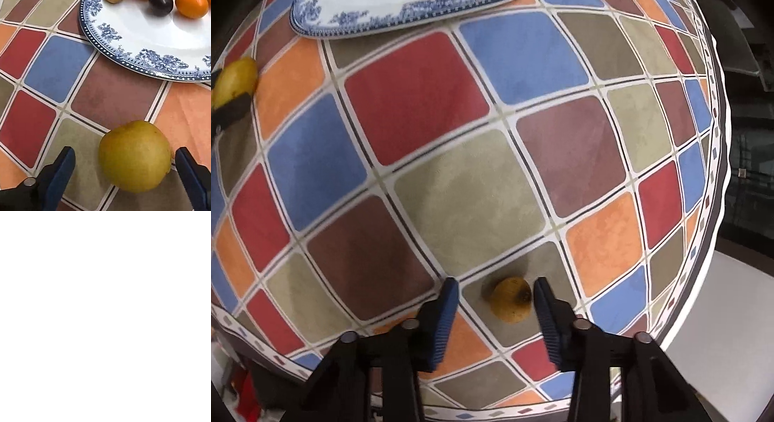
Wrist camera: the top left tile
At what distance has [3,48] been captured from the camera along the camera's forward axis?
0.207 metres

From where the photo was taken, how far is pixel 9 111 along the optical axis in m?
0.174

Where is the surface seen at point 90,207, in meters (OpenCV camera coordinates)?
(-0.016, 0.091, 0.128)

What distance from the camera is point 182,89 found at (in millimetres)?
132

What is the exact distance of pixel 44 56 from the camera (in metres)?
0.178

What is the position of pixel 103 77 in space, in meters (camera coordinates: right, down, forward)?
(-0.002, -0.026, 0.152)

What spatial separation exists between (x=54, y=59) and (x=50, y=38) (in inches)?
1.34

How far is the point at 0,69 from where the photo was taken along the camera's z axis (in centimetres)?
19.6

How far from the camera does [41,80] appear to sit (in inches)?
6.71

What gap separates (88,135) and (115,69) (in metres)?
0.064

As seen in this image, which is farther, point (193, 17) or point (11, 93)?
point (11, 93)

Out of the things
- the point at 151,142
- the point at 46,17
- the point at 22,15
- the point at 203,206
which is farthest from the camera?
the point at 22,15

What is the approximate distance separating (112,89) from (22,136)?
108mm

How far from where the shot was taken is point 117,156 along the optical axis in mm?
90

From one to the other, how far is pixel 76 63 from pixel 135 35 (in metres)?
0.066

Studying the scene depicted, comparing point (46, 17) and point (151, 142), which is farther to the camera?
point (46, 17)

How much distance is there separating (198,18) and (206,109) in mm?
100

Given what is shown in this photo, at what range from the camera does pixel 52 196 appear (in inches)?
2.93

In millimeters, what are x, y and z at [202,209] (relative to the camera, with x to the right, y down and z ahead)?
(45, 51, 58)

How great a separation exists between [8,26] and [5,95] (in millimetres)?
130

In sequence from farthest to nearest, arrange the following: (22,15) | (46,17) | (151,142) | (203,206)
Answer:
(22,15)
(46,17)
(151,142)
(203,206)

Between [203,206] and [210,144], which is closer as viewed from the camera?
[203,206]

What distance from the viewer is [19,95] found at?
0.572ft
